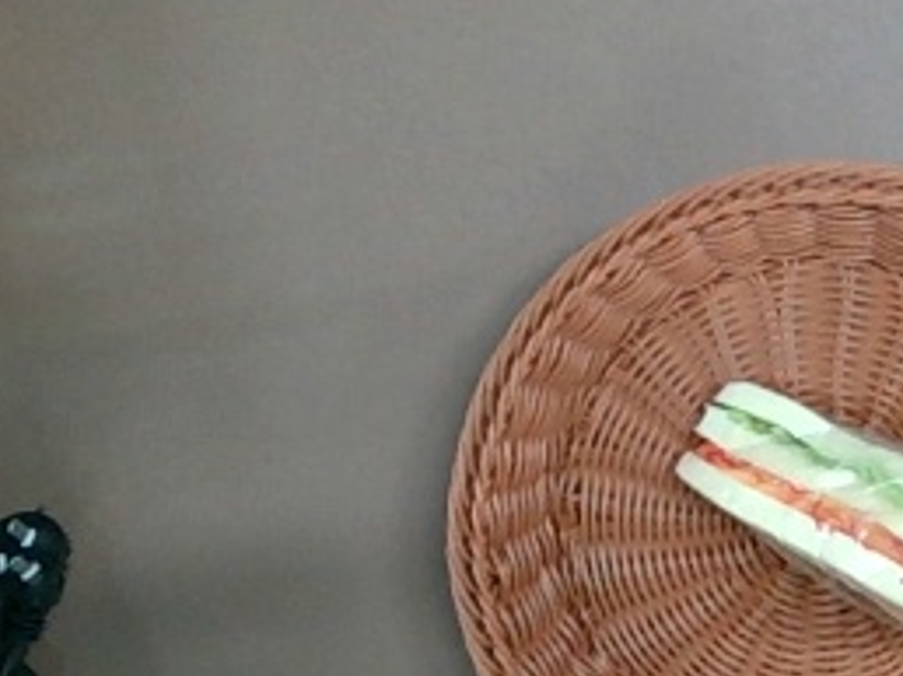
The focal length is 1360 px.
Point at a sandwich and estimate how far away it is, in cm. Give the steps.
Position in the image: (852, 506)
Opposite edges: (825, 572), (894, 450)
Apparent span = sqrt((894 - 825)**2 + (572 - 450)**2) = 140 px
Physical span ~ 5.1 cm
Distance = focal length * physical span / apparent span = 1360 * 5.1 / 140 = 49.5 cm
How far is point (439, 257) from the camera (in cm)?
57.8
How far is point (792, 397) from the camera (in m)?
0.562
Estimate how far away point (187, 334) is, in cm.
58.8
